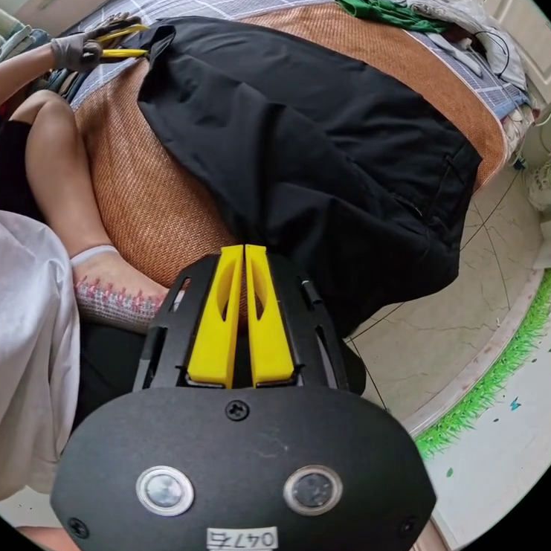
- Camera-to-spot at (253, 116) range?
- 0.323m
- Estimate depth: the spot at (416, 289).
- 0.389m
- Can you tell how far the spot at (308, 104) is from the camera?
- 0.376m
